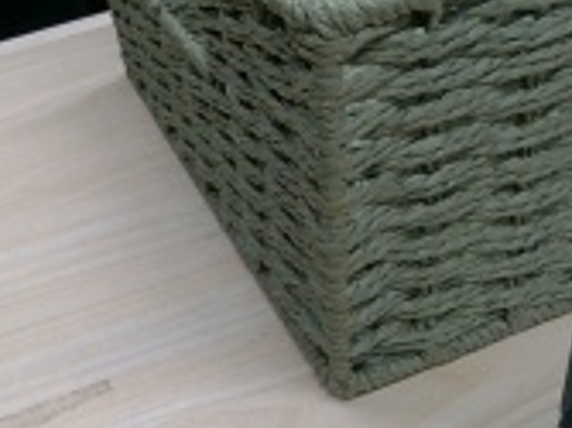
The camera sees the point at <385, 224> at a depth of 20 centimeters.
Between the point at <224, 371> and the point at <553, 142>, the one closer to the camera is the point at <553, 142>.
Measured from the camera, the closer of the point at <481, 261> and the point at <176, 299> is the point at <481, 261>.
Between the point at <29, 374> and the point at <385, 224>, the distance is 13 centimeters.
Measured from the camera, the point at <29, 374> is 24 centimeters away.
